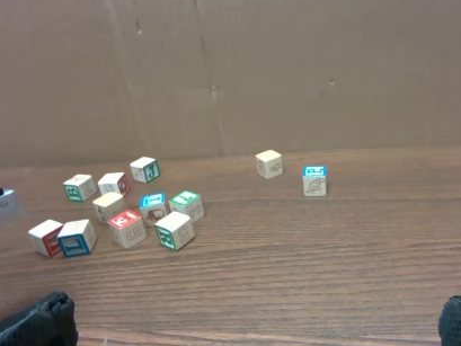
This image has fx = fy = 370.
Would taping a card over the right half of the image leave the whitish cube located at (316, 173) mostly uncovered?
no

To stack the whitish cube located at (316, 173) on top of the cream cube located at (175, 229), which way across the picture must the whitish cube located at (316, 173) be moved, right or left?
left

